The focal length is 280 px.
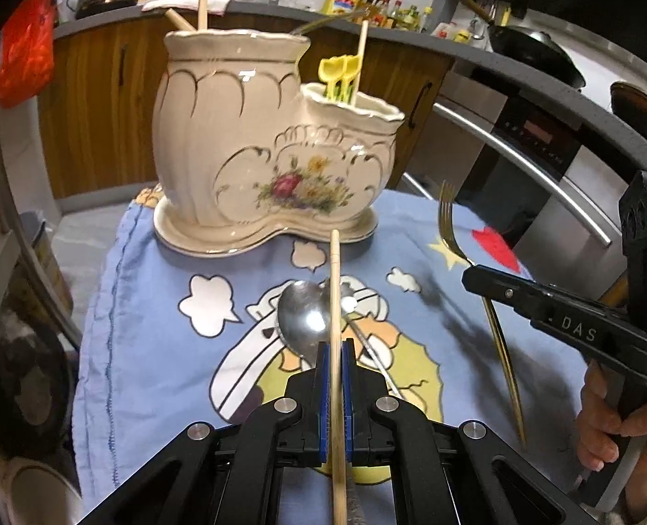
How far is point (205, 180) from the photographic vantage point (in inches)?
5.40

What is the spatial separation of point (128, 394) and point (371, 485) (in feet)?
0.44

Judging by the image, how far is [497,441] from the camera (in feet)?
0.17

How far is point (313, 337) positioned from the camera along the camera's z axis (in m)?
0.16

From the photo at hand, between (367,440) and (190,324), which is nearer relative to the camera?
(367,440)

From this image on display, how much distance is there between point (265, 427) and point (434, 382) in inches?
5.40

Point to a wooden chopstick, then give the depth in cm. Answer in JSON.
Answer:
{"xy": [334, 290], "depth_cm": 14.3}

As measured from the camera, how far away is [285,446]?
6.4cm

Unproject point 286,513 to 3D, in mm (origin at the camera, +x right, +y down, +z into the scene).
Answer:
(-20, 116, 91)

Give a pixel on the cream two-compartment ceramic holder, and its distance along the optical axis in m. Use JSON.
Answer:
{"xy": [228, 162], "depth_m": 0.133}

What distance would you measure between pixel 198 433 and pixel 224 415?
0.07m

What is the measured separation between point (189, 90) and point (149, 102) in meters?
0.93

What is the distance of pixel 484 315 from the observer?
22.2cm

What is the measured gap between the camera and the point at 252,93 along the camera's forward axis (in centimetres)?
11.6

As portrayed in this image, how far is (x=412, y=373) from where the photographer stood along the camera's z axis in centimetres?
16.6

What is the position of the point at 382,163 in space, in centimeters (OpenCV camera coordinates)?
(3.8, -6.7, 17.8)

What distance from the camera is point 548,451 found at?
5.04 inches

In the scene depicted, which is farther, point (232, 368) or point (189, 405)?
point (232, 368)

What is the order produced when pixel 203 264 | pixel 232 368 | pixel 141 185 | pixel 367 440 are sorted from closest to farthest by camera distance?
pixel 367 440 → pixel 232 368 → pixel 203 264 → pixel 141 185

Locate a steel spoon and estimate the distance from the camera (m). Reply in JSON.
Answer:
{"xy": [303, 317], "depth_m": 0.169}
